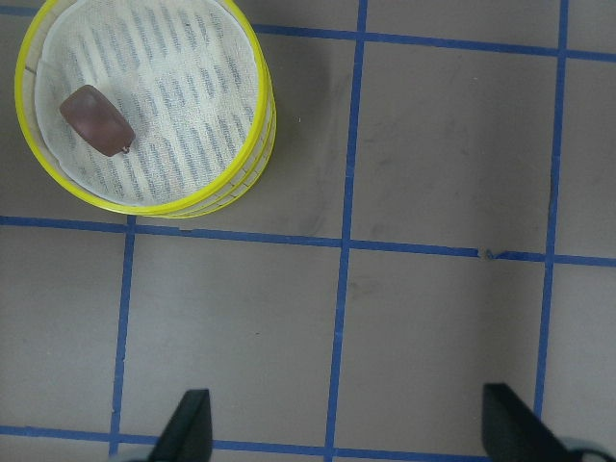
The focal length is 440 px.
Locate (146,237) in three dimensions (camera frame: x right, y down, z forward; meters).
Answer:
(-0.190, 0.010, 0.504)

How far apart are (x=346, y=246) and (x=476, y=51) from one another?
0.27m

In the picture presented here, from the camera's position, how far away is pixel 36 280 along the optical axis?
1.646ft

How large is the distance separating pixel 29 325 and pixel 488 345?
0.53 m

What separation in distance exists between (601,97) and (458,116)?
17.0 cm

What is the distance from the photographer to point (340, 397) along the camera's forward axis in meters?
0.51

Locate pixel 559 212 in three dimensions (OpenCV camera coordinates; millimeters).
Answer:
(285, -18, 515)

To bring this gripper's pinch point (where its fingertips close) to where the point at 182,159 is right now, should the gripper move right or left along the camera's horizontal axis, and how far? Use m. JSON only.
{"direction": "left", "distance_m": 0.135}

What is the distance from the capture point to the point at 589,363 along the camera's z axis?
1.695 ft

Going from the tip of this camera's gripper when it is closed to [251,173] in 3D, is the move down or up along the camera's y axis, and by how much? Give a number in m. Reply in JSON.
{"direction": "up", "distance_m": 0.115}

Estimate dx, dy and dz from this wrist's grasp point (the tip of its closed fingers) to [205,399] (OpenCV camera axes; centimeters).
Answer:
(-4.5, -0.6, -2.1)

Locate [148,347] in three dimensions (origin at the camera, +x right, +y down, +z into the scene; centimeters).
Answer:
(-18.8, 13.6, 50.5)

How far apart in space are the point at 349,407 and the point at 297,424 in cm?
6.3

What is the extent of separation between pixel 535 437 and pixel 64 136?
436 mm

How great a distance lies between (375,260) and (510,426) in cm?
38.7

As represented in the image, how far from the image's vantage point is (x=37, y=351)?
502 mm

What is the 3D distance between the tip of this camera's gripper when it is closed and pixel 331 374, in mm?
366

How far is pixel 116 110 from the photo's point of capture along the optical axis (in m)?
0.40

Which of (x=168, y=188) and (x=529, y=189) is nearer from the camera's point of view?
(x=168, y=188)

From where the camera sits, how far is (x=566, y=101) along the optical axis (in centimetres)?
51.5

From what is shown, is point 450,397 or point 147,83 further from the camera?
point 450,397

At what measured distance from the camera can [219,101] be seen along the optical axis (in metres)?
0.42

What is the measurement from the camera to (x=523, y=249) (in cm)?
51.5

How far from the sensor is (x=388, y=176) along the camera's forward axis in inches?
20.11

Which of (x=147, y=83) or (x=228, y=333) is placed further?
(x=228, y=333)
